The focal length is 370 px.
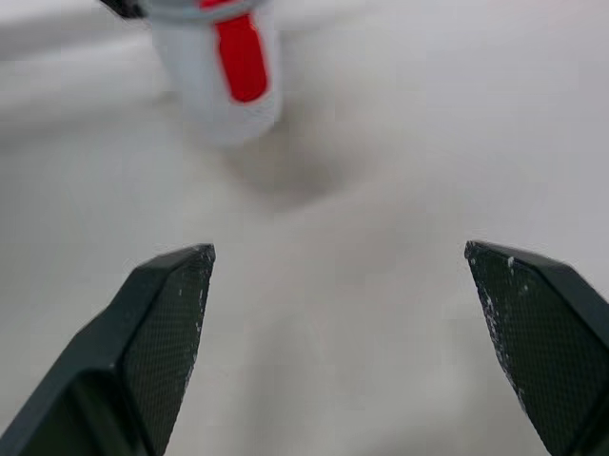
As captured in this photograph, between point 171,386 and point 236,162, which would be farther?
point 236,162

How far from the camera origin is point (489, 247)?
9.2 cm

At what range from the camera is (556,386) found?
0.067 m

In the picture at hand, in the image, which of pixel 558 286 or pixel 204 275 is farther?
pixel 204 275

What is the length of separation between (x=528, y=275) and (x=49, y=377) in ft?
0.286

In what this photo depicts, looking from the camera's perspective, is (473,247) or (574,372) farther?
(473,247)

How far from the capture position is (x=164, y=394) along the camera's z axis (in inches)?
2.67

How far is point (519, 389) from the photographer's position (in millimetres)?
79

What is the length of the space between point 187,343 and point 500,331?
71mm

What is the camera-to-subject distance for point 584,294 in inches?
2.61

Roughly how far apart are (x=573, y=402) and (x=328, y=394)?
67 mm

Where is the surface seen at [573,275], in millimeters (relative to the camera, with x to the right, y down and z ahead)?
(52, 9, 72)

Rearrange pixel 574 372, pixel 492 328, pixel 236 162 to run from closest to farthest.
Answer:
pixel 574 372
pixel 492 328
pixel 236 162

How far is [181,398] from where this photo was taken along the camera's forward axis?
76 millimetres

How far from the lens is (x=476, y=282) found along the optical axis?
98 millimetres

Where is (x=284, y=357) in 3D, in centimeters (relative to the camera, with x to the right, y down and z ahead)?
(-0.7, 4.1, 11.7)

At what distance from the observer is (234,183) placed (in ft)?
0.585

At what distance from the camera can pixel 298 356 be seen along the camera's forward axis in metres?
0.118

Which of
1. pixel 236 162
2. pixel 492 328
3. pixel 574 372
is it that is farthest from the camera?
pixel 236 162

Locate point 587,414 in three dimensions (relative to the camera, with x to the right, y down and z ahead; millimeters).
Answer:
(47, 31, 61)

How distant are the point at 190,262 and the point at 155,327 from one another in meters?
0.022

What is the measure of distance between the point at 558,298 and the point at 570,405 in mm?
19
